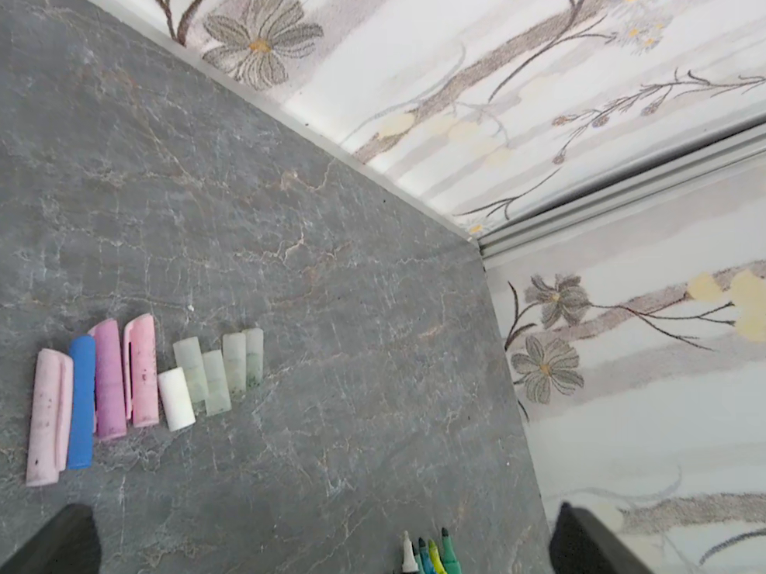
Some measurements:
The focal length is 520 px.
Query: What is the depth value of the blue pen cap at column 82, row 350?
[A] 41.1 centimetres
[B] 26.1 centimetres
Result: [B]
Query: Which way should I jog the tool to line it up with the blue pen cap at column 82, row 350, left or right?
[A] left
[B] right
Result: [A]
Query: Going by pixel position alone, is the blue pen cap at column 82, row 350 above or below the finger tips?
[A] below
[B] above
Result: [B]
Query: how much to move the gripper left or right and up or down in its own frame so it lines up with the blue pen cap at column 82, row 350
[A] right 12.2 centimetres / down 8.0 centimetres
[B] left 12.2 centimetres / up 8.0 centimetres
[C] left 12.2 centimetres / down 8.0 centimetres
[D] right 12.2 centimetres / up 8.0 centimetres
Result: [C]
